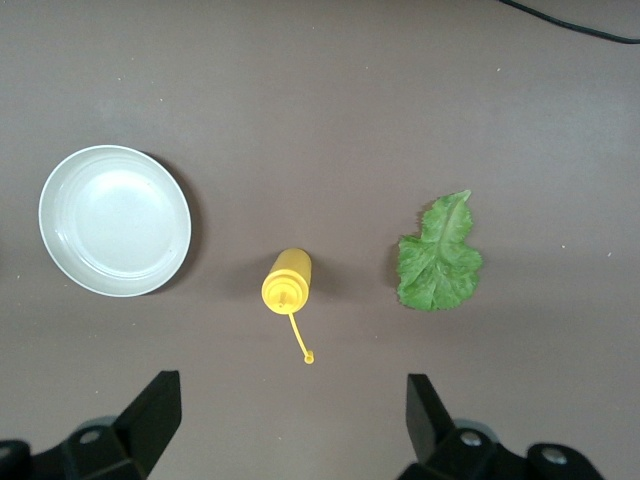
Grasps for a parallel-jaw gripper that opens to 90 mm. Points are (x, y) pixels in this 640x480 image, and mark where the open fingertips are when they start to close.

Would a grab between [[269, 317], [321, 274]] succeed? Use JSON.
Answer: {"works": true}

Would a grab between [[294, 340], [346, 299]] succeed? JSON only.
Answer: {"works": false, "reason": "slips"}

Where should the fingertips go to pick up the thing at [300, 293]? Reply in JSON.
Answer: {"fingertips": [[270, 313], [319, 282]]}

